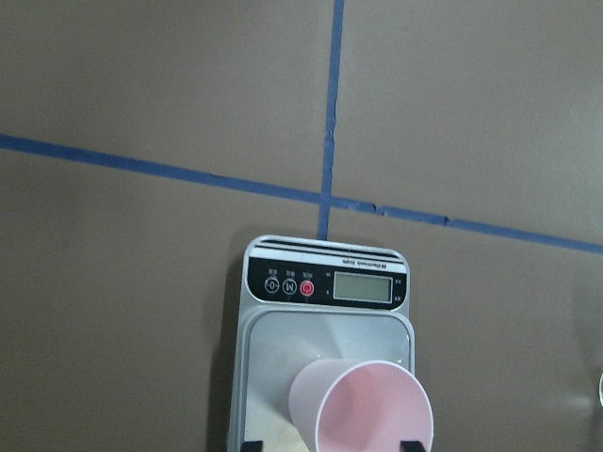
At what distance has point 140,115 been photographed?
351mm

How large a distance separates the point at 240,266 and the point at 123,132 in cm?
14.1

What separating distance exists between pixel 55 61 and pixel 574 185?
528 mm

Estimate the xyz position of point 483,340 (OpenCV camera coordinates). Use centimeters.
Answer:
(17.8, 11.0, 43.0)

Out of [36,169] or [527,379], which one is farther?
[527,379]

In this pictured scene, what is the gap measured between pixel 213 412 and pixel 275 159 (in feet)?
0.700

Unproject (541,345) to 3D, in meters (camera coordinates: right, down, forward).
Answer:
(0.247, 0.121, 0.452)

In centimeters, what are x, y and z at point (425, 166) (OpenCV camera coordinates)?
(12.2, -6.2, 43.3)

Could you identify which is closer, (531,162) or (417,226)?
(417,226)

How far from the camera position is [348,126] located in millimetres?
410

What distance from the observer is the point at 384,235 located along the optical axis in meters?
0.409

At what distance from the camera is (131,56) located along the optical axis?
1.161 ft

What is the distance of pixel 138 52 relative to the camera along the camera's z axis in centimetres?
35.6

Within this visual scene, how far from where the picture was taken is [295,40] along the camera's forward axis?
0.403 m

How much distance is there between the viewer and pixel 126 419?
321mm

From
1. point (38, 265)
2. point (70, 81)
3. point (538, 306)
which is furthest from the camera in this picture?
point (538, 306)

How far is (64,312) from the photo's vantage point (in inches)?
12.50

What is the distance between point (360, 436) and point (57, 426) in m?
0.217

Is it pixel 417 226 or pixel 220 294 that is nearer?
pixel 220 294

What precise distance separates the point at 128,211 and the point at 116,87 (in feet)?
0.329

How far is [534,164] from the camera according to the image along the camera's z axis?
47.9 centimetres

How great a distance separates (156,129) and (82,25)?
0.322 feet

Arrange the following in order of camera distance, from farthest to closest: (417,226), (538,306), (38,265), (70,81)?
(538,306)
(417,226)
(70,81)
(38,265)
